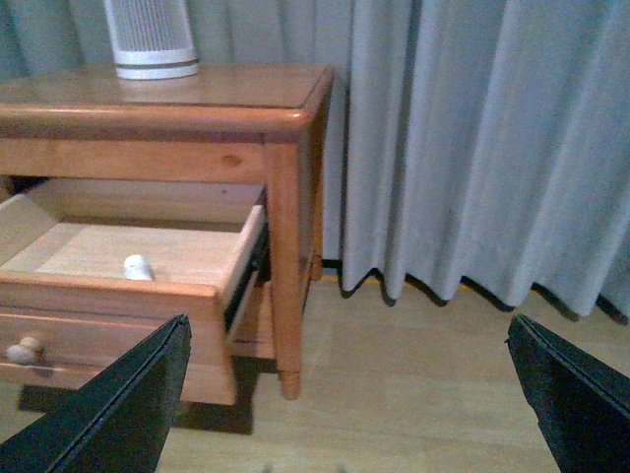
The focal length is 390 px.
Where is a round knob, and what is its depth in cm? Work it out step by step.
Position in the image: (27, 352)
Opposite edges: (6, 350), (42, 350)
Apparent size = 42 - 6 = 36 px
True size ≈ 3.2 cm
Depth = focal length * true size / apparent size = 390 * 3.2 / 36 = 34.7 cm
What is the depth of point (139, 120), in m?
0.44
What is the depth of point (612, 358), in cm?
78.1
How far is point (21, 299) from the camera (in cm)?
33.0
